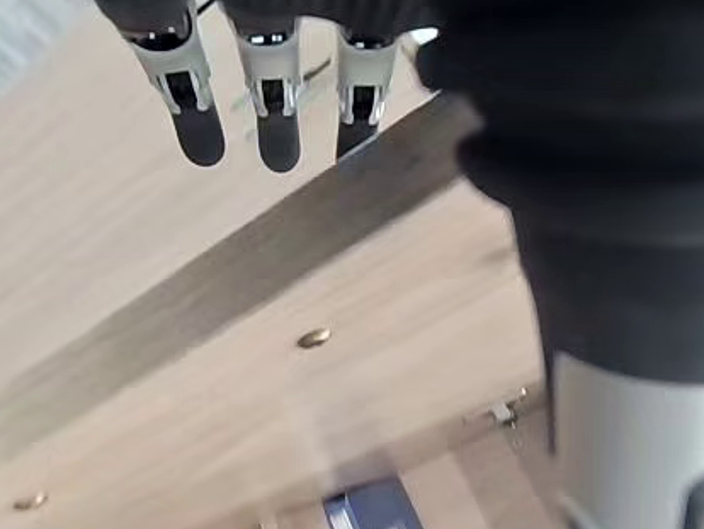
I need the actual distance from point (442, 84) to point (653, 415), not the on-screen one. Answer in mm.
~52 mm
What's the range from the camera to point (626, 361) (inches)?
About 2.9 in.
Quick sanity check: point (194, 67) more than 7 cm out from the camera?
yep
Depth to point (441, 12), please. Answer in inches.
Close to 2.6 in.
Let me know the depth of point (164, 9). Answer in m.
0.124 m or so.
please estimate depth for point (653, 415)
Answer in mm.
Around 74 mm.
